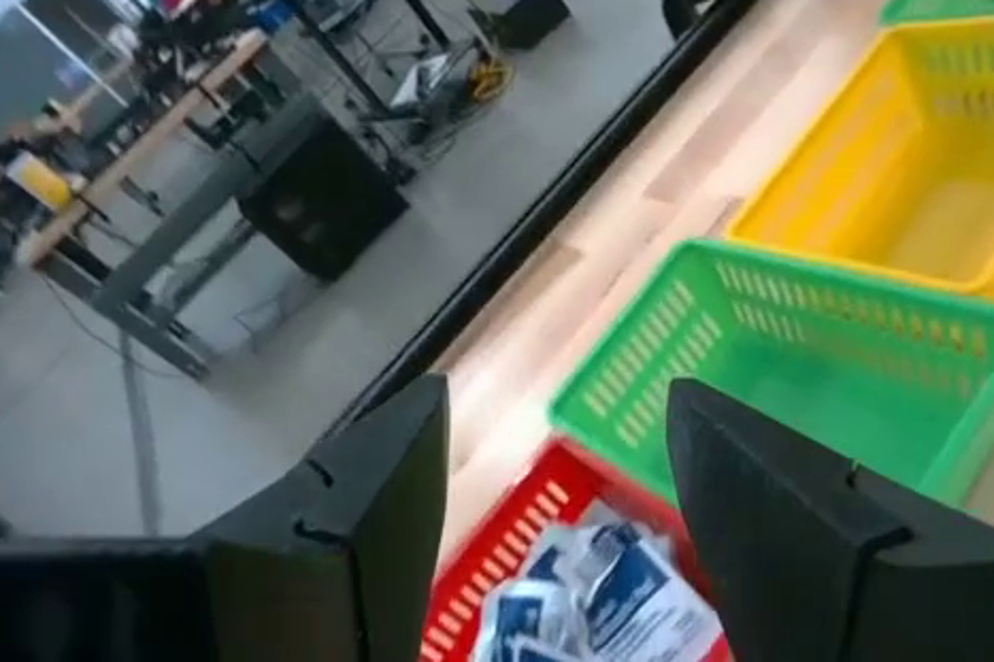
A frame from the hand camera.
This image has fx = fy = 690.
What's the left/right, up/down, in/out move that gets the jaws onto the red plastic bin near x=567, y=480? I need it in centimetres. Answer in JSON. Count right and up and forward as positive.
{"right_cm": 2.0, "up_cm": -12.6, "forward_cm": 15.6}
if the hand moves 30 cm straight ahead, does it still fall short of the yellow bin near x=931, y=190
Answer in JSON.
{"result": false}
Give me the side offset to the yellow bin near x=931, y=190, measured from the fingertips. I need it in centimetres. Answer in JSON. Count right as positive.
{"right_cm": 20.2}
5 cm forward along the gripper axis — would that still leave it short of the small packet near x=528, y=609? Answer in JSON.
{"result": true}
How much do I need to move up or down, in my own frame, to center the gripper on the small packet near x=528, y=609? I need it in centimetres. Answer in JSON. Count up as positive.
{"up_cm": -14.3}
